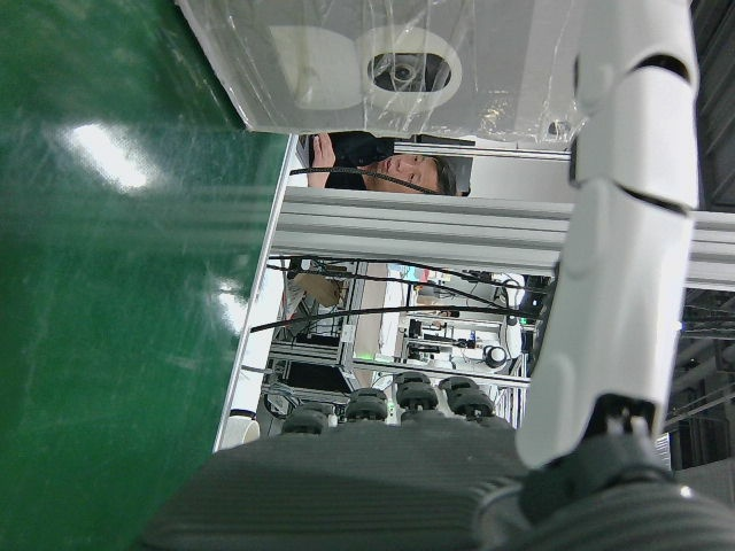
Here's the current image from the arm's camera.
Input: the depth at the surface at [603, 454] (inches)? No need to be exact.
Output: 3in.
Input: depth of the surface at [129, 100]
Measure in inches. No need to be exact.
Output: 7in.
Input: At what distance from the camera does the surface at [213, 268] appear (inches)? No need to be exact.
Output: 11in.
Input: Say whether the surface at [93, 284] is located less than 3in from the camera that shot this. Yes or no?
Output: No.
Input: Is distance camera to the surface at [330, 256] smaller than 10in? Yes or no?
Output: No.
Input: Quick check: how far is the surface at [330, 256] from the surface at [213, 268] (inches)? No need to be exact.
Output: 10in.
